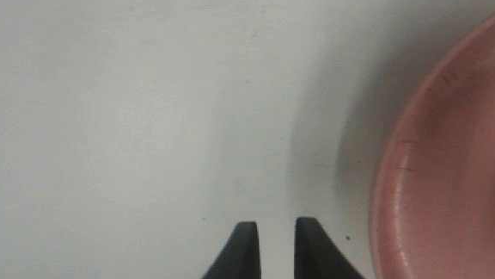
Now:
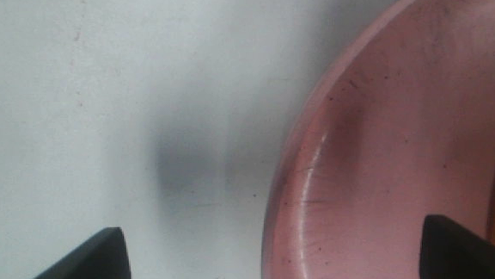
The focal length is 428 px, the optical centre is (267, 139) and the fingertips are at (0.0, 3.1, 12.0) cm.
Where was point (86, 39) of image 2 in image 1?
[260, 36]
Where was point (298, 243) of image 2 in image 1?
[395, 201]
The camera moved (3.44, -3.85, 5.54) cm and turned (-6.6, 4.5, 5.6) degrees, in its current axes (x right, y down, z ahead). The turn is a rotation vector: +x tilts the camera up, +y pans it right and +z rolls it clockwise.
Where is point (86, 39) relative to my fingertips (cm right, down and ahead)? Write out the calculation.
Same point in image 1: (260, 36)
Lens distortion: small
With the camera's turn undone = (260, 36) rotated by (6.6, -4.5, -5.6) degrees = (212, -16)
Disparity in x = 212 − 86 = 126 px
Pixels from centre = 212 − 267 = -55 px
Depth = (focal length × move right − pixels from centre × move ahead) / disparity = (428 × 3.44 − (-55) × 5.54) / 126 = (1472.32 − (-304.7)) / 126 = 1777.02 / 126 = 14.1 cm
Right of the camera = (x − centre x) × depth / focal length = (86 − 267) × 14.1 / 428 = -6.0 cm
Down from the camera = (y − centre y) × depth / focal length = (39 − 139) × 14.1 / 428 = -3.3 cm
From the fingertips = (right, down, depth) − fingertips = (-6.0, -3.3, 14.1) − (0.0, 3.1, 12.0) = (-6.0, -6.4, 2.1) cm
Would the fingertips close on that exact spot? no
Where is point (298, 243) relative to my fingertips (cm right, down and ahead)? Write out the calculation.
Same point in image 1: (395, 201)
Lens distortion: small
With the camera's turn undone = (395, 201) rotated by (6.6, -4.5, -5.6) degrees = (361, 140)
Disparity in y = 140 − 243 = -103 px
Pixels from centre = 140 − 139 = 1 px
Depth = (focal length × move down − pixels from centre × move ahead) / disparity = (428 × (-3.85) − 1 × 5.54) / (-103) = (-1647.8 − 5.54) / (-103) = -1653.34 / (-103) = 16.1 cm
Right of the camera = (x − centre x) × depth / focal length = (298 − 267) × 16.1 / 428 = 1.2 cm
Down from the camera = (y − centre y) × depth / focal length = (243 − 139) × 16.1 / 428 = 3.9 cm
From the fingertips = (right, down, depth) − fingertips = (1.2, 3.9, 16.1) − (0.0, 3.1, 12.0) = (1.2, 0.8, 4.1) cm
Would the fingertips close on that exact spot? no
